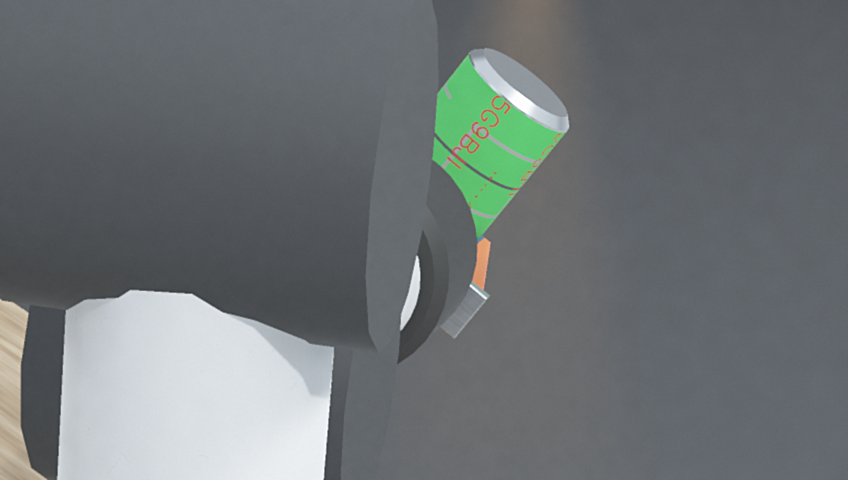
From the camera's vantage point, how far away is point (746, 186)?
284.5 cm

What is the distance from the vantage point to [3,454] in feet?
3.301

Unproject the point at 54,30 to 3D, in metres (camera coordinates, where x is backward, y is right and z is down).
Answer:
(-0.514, -0.088, -0.050)

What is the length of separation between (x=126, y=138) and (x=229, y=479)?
91 mm

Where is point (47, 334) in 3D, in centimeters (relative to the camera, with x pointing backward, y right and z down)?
(-64.0, -11.2, 2.8)

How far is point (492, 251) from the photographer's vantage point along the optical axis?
2704 millimetres

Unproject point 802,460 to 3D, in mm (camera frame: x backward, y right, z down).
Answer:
(-2383, 418, 243)

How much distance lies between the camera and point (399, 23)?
512 millimetres

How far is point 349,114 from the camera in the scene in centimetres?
49.8

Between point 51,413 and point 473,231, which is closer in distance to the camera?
point 51,413

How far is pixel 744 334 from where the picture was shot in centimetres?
257.4

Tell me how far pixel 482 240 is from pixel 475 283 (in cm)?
6.0

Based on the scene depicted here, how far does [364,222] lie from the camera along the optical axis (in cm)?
49.8

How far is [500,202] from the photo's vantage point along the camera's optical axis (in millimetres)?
921

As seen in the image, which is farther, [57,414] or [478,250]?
[478,250]

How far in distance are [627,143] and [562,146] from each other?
9.0cm

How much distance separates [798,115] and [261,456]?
8.319 ft

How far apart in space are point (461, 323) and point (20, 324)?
322 mm

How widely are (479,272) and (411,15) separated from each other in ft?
1.232

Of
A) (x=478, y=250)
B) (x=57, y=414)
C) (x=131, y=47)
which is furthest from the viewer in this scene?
(x=478, y=250)

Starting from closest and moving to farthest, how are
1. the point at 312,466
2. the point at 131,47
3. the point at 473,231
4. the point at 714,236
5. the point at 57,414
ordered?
the point at 131,47 < the point at 312,466 < the point at 57,414 < the point at 473,231 < the point at 714,236

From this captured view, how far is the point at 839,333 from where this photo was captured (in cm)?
258.1
